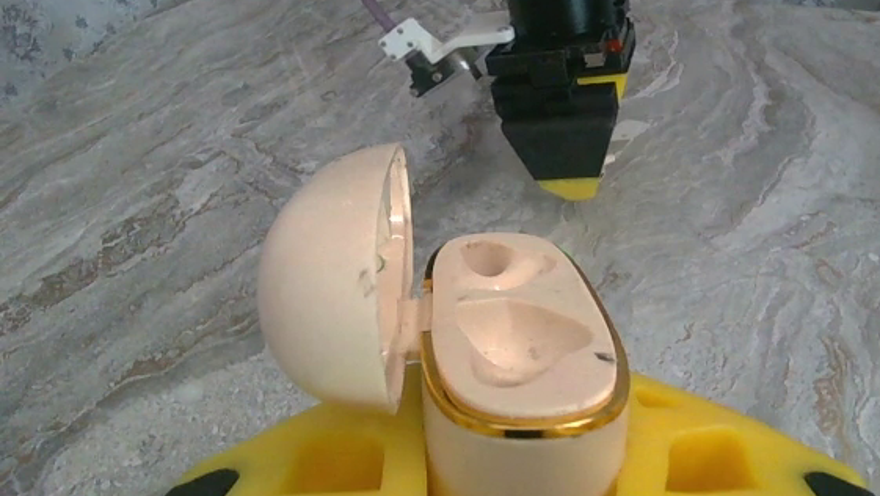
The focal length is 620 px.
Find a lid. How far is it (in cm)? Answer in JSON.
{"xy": [336, 306], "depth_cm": 6.0}
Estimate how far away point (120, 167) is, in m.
0.430
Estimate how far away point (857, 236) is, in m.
0.346
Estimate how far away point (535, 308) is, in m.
0.068
